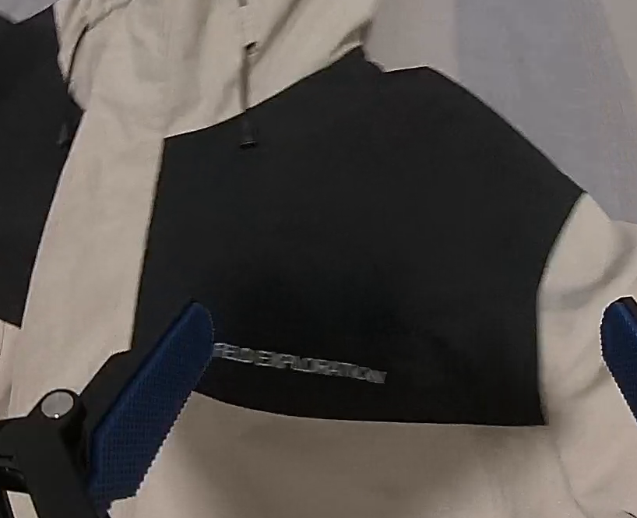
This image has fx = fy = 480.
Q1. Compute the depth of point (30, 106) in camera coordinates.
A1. 9.7 inches

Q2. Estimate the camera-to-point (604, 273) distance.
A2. 8.4 inches

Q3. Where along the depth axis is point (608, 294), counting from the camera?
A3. 8.1 inches

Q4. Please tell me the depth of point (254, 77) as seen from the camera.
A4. 9.7 inches

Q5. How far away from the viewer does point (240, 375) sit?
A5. 8.1 inches

